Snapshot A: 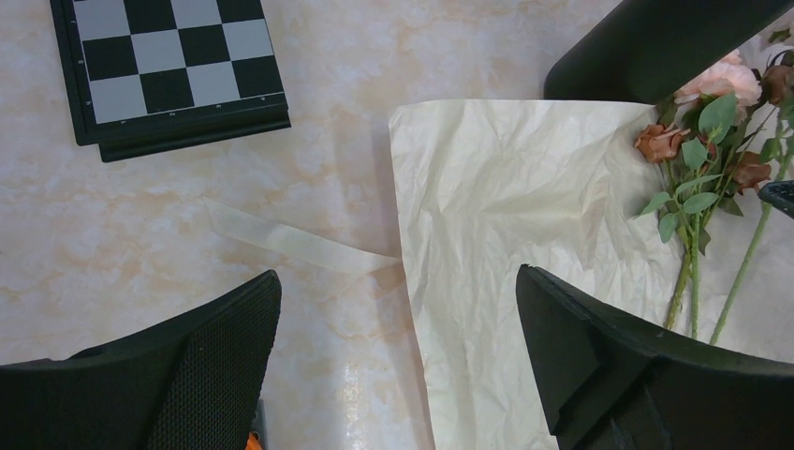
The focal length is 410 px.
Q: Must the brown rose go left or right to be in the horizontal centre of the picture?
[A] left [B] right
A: [A] left
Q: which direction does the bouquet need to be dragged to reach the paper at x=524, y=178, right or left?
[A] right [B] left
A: [B] left
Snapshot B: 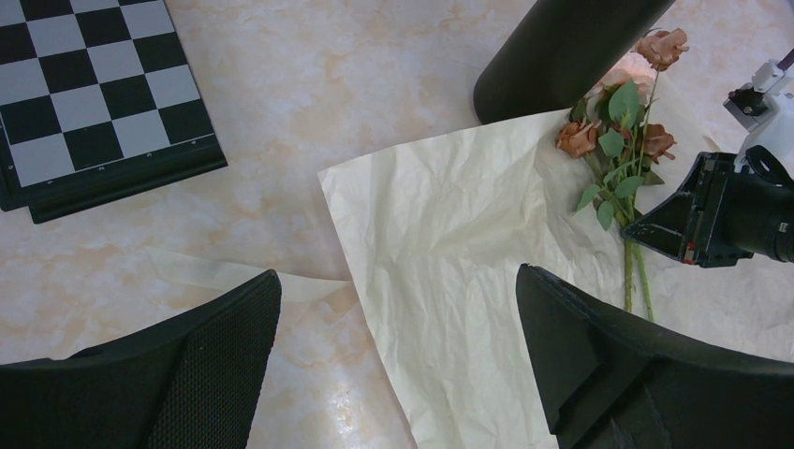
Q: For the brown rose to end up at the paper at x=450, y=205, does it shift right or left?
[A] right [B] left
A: [B] left
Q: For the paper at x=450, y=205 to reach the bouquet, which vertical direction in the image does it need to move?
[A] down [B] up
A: [B] up
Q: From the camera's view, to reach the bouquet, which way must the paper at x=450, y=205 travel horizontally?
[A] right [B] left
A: [A] right
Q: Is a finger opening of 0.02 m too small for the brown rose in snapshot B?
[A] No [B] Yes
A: [B] Yes
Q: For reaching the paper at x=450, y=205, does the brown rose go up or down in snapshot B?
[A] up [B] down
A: [B] down
